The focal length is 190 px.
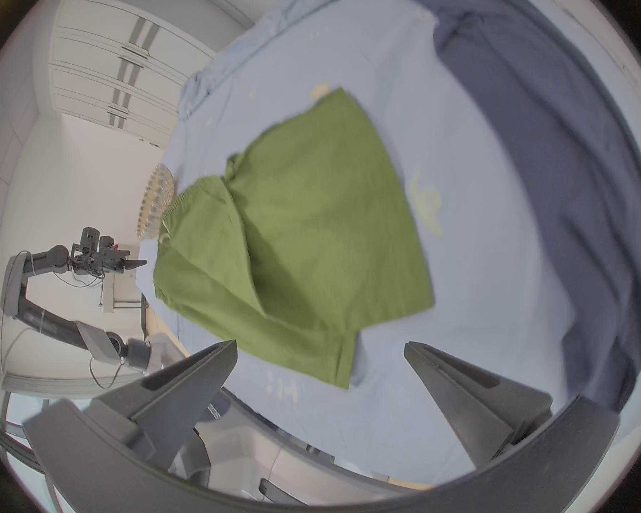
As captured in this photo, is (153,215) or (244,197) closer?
(244,197)

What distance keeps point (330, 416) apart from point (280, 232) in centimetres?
19.5

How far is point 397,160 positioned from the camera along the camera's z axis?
14.3 cm

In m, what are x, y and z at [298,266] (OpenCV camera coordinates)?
(-0.021, 0.010, 0.178)

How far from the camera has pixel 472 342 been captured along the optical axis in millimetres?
101

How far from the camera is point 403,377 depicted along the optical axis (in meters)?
0.12

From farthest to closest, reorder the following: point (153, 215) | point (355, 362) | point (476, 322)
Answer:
point (153, 215) → point (355, 362) → point (476, 322)

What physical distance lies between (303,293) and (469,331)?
0.453 ft

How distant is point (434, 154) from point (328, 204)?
0.10m

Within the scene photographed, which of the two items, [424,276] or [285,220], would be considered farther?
[285,220]

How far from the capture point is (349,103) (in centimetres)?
16.0

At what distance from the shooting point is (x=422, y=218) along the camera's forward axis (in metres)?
0.13

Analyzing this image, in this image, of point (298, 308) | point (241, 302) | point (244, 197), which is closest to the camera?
point (298, 308)

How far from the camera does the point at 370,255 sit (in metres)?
0.14

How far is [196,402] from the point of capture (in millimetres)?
52

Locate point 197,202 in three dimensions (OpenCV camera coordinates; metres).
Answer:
(-0.217, -0.095, 0.284)

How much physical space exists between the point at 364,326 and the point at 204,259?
0.773 feet

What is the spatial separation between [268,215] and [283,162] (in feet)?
0.22

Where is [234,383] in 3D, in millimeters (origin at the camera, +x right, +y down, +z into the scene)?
(-125, 185, 224)

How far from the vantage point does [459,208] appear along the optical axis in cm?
11.6

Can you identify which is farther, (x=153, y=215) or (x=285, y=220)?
(x=153, y=215)

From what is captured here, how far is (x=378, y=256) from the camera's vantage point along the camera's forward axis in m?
0.14

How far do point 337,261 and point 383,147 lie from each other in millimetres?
106
